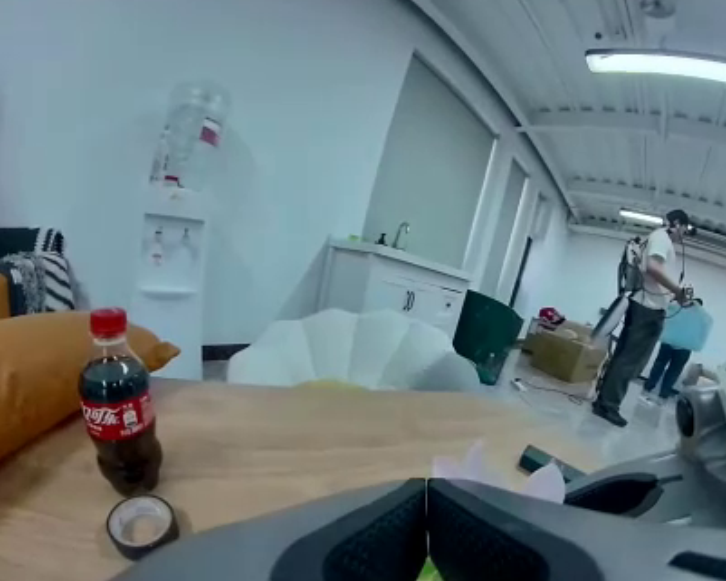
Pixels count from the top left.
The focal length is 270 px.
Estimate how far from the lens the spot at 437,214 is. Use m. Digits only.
2.428
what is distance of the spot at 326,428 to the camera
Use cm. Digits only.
33.7
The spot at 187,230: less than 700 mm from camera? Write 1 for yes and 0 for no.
0
